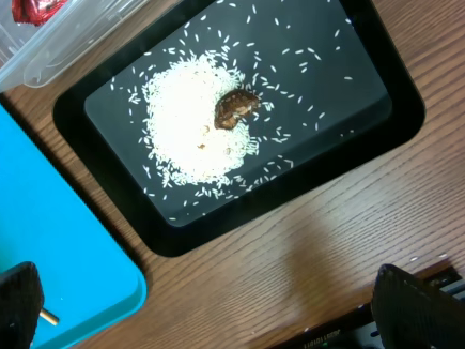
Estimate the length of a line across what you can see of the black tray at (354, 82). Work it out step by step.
True size ≈ 28.2 cm
Edge pixels: (90, 170), (380, 21)
Size in the image = √((380 - 90)² + (170 - 21)²) = 326 px
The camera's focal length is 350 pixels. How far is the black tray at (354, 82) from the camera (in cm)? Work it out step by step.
Depth = focal length × true size / size in the image = 350 × 28.2 / 326 = 30.3 cm
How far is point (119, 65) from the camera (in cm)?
32.2
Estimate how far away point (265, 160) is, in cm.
33.3
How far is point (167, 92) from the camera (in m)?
0.324
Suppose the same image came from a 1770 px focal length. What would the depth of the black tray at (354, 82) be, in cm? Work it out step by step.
Depth = focal length × true size / size in the image = 1770 × 28.2 / 326 = 153.1 cm
